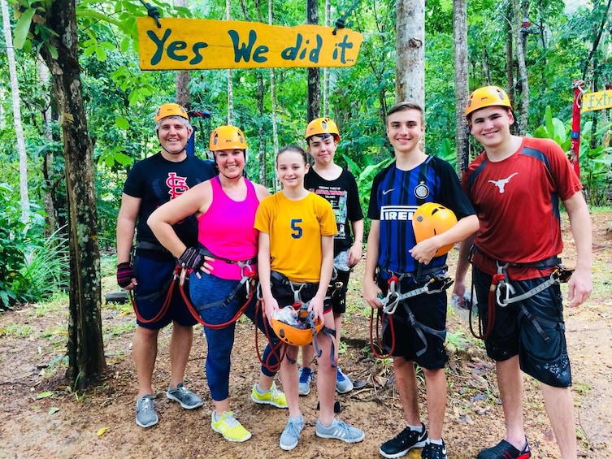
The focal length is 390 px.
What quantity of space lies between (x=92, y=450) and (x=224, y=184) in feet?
6.64

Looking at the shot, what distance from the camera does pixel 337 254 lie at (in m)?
3.13

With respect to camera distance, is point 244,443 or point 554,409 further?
point 244,443

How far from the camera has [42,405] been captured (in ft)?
10.5

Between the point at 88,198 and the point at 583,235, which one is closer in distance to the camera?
the point at 583,235

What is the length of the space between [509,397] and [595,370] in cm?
162

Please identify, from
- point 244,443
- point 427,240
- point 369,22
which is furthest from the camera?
point 369,22

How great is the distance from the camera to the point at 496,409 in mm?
3018

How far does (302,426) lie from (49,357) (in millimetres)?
2972

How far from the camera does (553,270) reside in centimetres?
225

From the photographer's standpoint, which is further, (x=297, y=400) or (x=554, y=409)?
(x=297, y=400)

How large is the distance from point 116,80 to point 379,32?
31.8 ft

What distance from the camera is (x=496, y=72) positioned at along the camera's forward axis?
16375 mm

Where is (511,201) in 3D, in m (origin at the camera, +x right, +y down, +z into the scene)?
(1.18, -0.16, 2.27)

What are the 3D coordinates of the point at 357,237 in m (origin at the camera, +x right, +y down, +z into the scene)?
(0.40, 0.06, 3.11)

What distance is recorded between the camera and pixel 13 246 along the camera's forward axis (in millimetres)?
5969

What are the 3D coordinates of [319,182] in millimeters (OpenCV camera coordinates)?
(104, -378, 3158)

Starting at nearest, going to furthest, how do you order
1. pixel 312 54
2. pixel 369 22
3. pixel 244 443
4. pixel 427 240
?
pixel 427 240, pixel 244 443, pixel 312 54, pixel 369 22

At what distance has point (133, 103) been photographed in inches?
172

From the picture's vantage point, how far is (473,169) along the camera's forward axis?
2.50 metres

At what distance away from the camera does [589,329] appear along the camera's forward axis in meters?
4.21

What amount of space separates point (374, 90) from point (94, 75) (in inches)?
283

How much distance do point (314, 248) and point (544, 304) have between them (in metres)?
1.38
